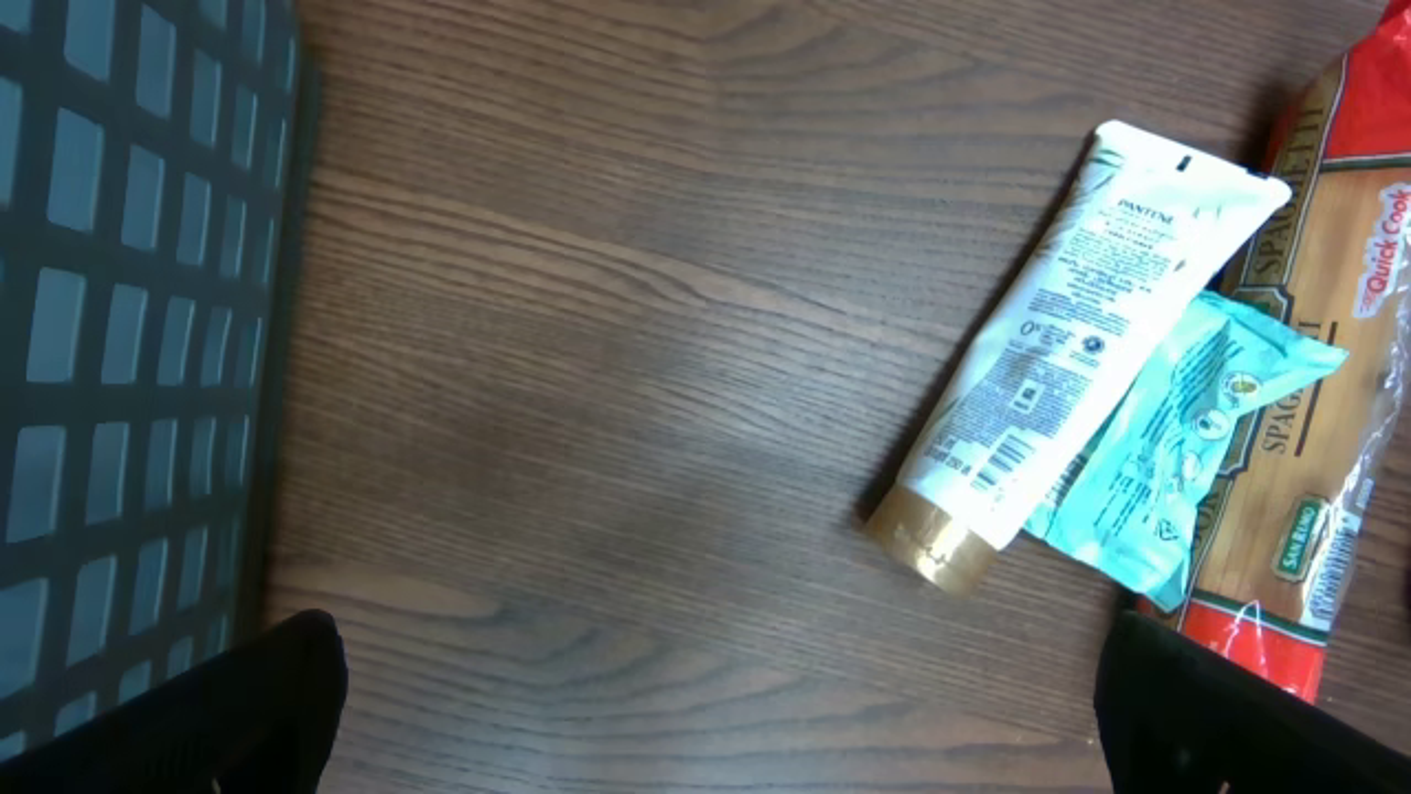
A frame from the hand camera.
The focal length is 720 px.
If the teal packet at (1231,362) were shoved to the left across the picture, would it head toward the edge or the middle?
the middle

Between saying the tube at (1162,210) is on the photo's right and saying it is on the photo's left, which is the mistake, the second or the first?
the second

